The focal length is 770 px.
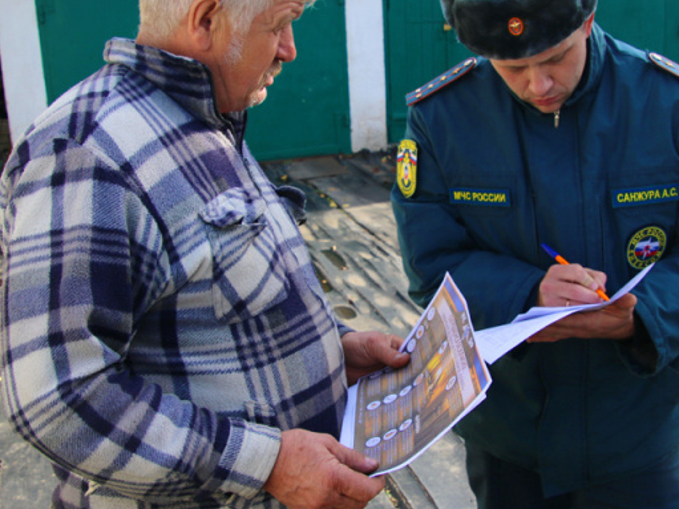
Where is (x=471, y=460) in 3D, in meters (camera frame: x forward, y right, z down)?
(2.08, 0.35, 0.55)

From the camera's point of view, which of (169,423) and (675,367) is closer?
(169,423)

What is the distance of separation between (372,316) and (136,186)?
3786mm

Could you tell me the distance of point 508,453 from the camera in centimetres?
189

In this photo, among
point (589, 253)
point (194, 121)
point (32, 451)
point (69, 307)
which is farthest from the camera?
point (32, 451)

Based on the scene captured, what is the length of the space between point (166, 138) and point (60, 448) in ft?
1.68

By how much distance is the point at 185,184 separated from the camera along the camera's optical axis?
1284 mm

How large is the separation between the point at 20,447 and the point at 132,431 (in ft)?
9.41

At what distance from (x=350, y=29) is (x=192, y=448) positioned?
29.4 feet

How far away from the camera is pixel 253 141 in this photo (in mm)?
9639

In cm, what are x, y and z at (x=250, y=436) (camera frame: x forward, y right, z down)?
(128, -14, 30)

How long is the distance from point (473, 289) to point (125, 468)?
0.86 m

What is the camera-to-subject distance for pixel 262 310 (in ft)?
4.43

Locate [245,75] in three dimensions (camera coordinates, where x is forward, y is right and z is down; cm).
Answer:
(140, -17, -32)

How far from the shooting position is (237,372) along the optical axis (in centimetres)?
134

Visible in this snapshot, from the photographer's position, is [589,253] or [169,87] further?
[589,253]

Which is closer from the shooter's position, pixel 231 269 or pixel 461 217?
pixel 231 269

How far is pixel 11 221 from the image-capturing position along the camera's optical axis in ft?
4.10

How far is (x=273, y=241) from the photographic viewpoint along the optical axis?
4.61ft

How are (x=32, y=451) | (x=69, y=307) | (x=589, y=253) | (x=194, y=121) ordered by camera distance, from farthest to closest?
(x=32, y=451)
(x=589, y=253)
(x=194, y=121)
(x=69, y=307)

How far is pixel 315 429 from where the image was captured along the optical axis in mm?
1480

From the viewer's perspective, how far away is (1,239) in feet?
4.35

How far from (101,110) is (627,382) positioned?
1276 millimetres
